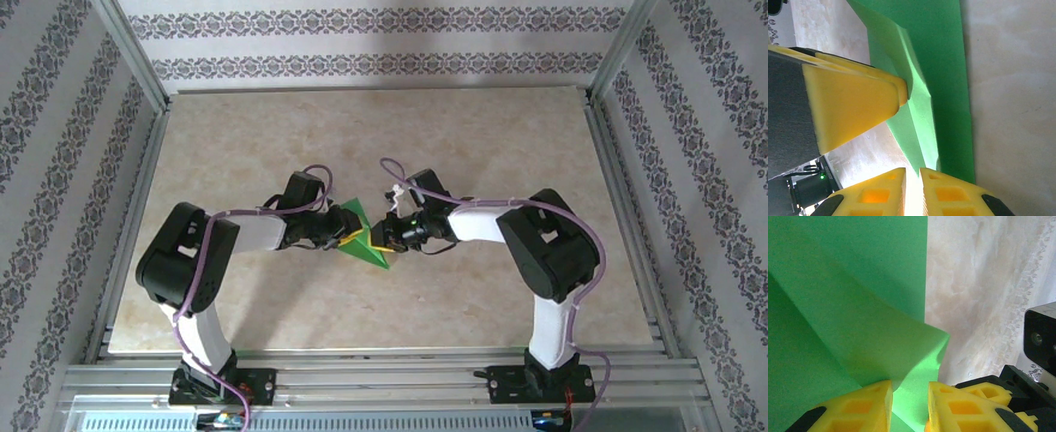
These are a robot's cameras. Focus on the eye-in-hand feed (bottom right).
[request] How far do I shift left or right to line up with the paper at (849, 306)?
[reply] Left: 2.2 cm
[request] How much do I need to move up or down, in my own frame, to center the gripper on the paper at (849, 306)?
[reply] Up: 5.0 cm
